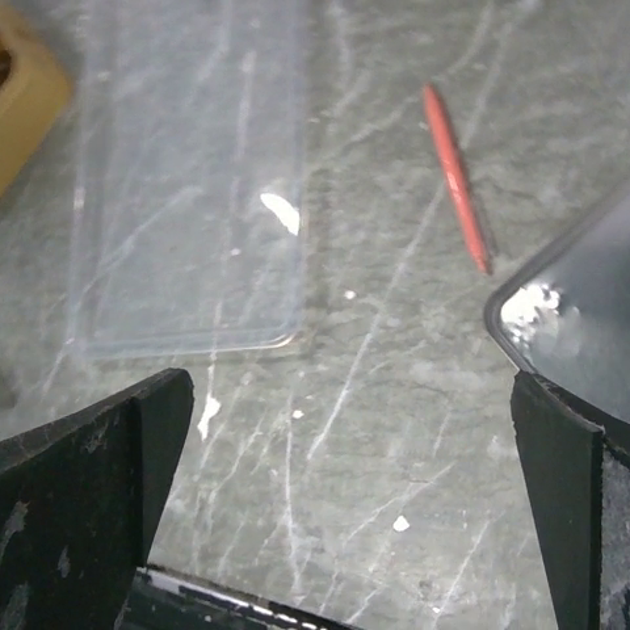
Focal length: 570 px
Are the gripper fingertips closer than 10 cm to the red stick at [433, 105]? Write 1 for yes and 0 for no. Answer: 0
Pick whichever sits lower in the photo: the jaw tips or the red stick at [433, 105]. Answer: the jaw tips
